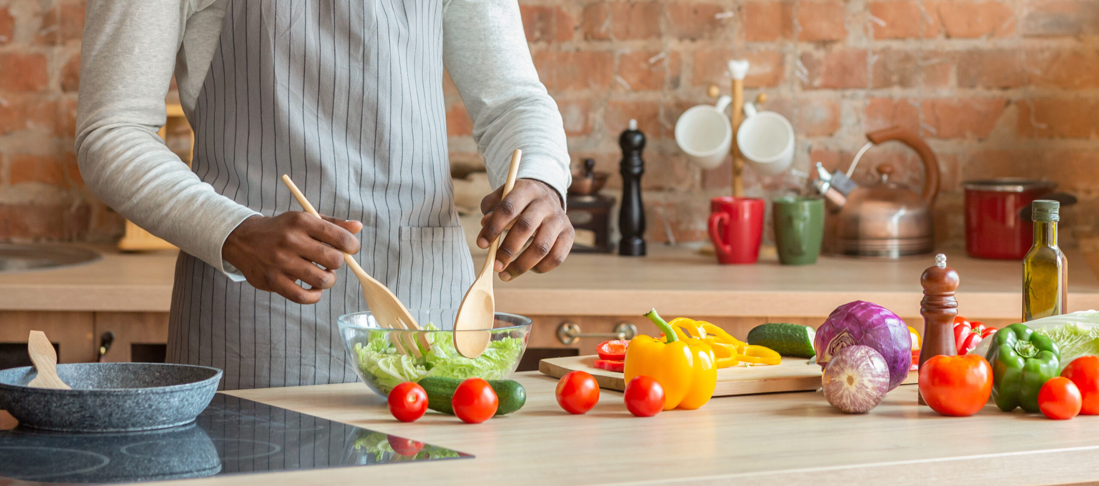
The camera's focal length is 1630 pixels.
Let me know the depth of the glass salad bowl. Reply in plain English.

Estimated at 2.16m.

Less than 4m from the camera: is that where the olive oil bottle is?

Yes

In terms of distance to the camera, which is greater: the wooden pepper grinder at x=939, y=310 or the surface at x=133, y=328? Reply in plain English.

The surface at x=133, y=328 sits farther back.

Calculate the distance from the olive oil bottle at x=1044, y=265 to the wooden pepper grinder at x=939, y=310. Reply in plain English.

Approximately 0.21m.

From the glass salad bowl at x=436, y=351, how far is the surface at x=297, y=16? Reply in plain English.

My estimate is 0.64m.

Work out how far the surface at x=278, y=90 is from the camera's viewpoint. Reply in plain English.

2.49m, roughly.

